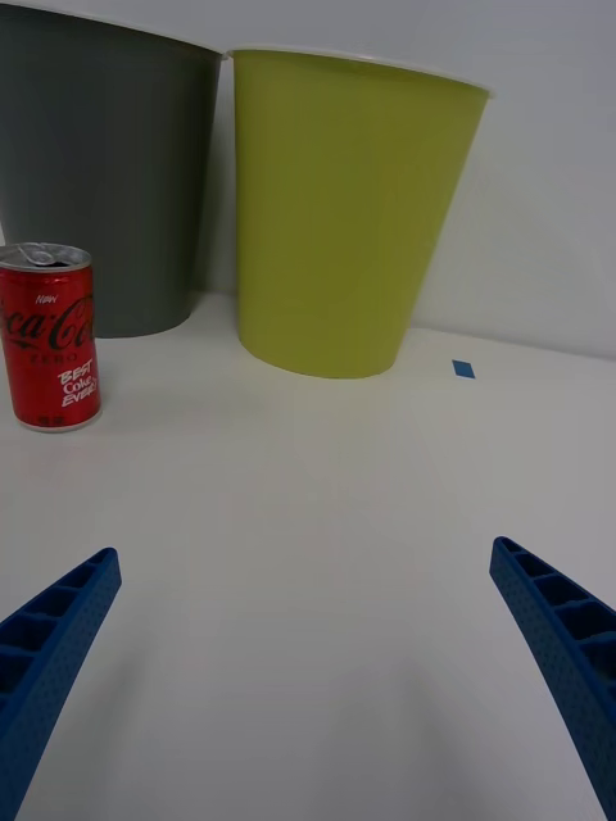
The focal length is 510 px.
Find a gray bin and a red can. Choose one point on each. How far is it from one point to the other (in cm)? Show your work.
Gray bin: at (116, 146), depth ≈ 36.2 cm
Red can: at (45, 305), depth ≈ 27.1 cm
Difference in the image plane ≈ 13.5 cm
Depth difference = 36.2 - 27.1 = 9.1 cm
Total distance = √(difference in the image plane² + depth difference²) = √(13.5² + 9.1²) = 16.3 cm
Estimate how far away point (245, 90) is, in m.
0.356
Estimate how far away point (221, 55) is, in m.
0.396
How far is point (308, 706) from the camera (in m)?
0.190
